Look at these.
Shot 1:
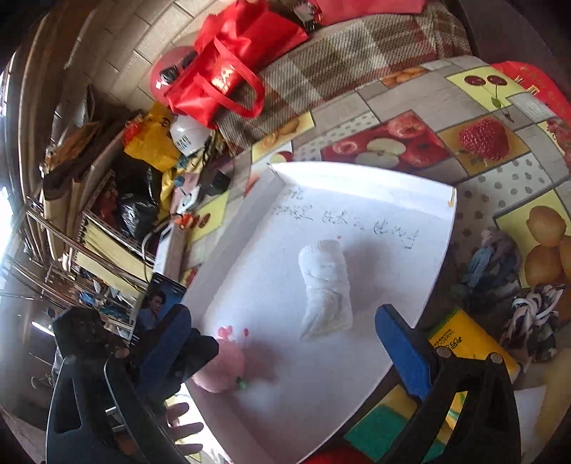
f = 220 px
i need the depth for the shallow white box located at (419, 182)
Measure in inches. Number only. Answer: 5.9
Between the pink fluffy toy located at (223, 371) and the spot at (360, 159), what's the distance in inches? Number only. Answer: 11.5
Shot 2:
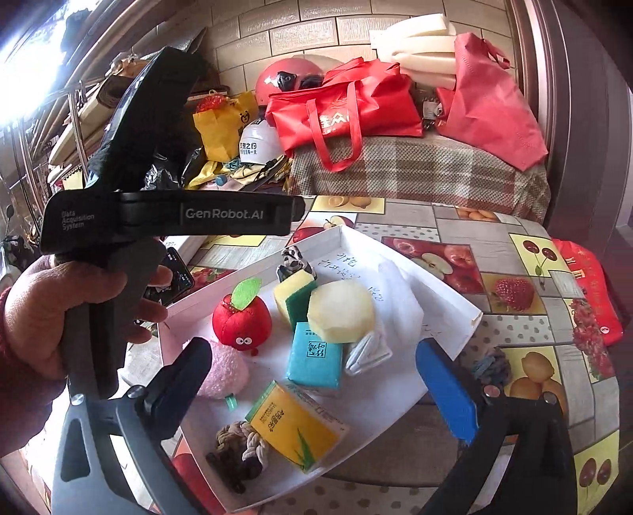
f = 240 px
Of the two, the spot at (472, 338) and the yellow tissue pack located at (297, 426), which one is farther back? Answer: spot at (472, 338)
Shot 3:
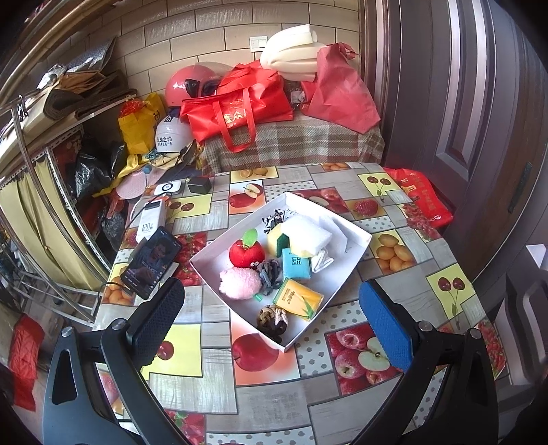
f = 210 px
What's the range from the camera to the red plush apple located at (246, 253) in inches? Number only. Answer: 15.6
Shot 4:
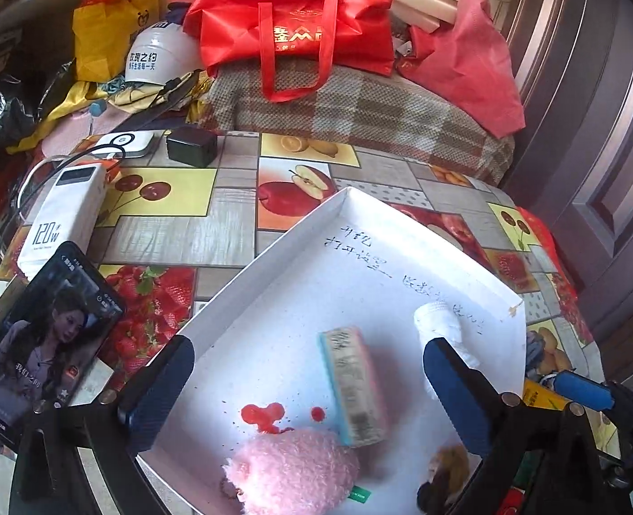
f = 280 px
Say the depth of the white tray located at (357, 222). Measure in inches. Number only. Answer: 12.2
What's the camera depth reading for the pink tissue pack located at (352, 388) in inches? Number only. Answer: 6.1
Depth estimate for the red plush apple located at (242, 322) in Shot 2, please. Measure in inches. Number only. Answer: 9.4
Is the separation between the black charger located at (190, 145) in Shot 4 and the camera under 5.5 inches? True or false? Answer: False
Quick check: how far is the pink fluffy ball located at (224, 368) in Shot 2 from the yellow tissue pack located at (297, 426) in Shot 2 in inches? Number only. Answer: 3.5
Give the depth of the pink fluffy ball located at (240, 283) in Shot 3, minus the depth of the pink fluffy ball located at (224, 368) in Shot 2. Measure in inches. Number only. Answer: 5.9
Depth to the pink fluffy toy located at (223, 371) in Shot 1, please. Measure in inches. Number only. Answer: 7.3
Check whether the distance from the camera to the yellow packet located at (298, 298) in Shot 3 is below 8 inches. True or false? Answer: False
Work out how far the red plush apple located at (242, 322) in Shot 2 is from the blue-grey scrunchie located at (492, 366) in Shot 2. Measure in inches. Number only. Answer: 10.0
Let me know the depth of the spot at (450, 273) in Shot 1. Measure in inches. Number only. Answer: 5.5
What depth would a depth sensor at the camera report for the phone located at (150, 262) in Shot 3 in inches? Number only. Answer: 15.3
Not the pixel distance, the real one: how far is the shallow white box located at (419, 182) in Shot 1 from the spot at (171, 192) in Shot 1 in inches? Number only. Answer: 36.6
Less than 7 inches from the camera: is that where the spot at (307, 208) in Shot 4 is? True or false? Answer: False
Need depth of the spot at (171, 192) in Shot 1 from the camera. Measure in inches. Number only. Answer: 33.4
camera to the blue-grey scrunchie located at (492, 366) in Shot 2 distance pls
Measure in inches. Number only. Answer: 6.7
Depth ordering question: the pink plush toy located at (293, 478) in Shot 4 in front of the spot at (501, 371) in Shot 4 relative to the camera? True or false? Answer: True
